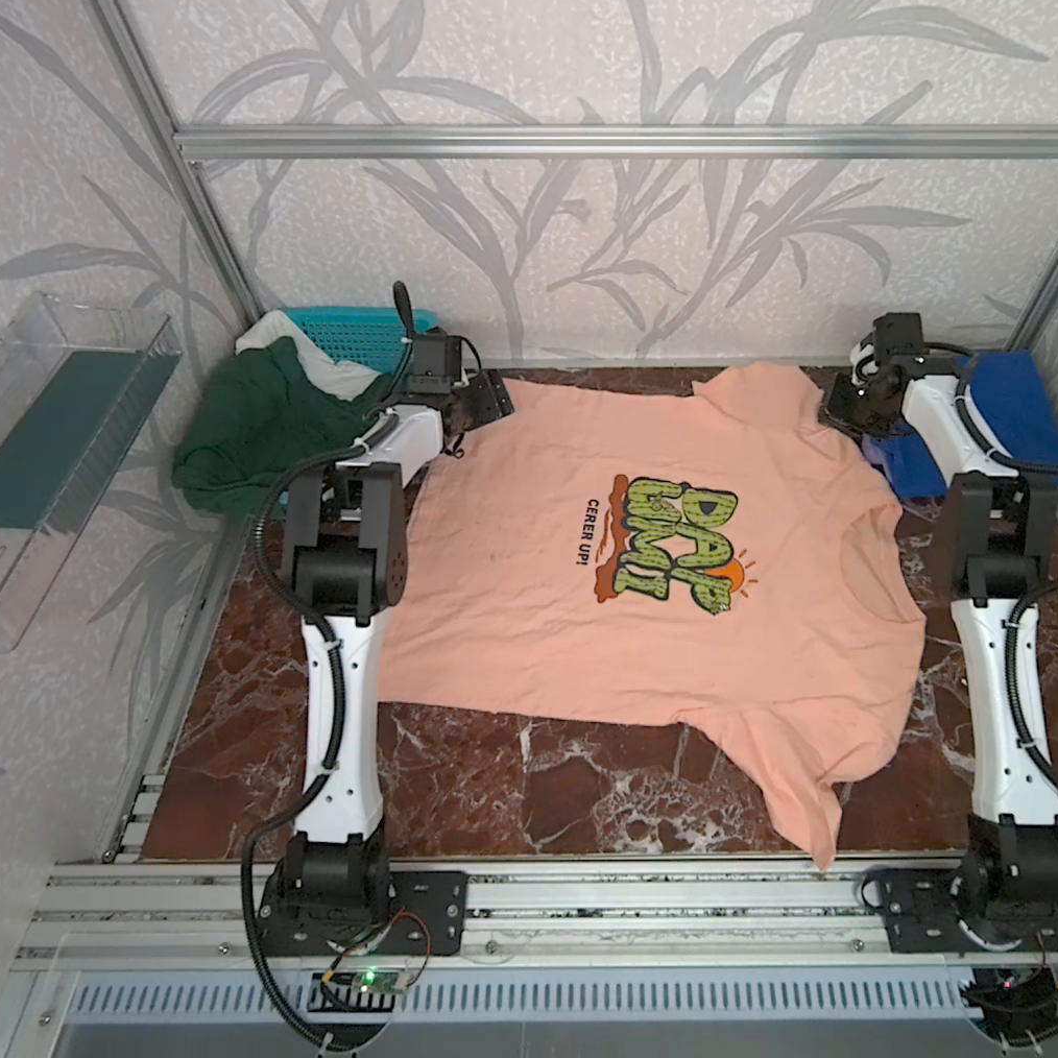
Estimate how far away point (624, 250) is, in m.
1.127
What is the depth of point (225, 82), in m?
0.931
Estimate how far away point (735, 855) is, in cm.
79.1
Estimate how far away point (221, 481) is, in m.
0.968
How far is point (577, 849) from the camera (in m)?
0.788
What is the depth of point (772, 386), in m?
1.223
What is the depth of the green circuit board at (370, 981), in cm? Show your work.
Actual size ~ 7.5 cm
Edges: (331, 981), (408, 981)
Apparent size = 408 - 331 = 77 px
Focal length ~ 770 px
Depth = focal length * actual size / apparent size = 770 * 7.5 / 77 = 75.0 cm
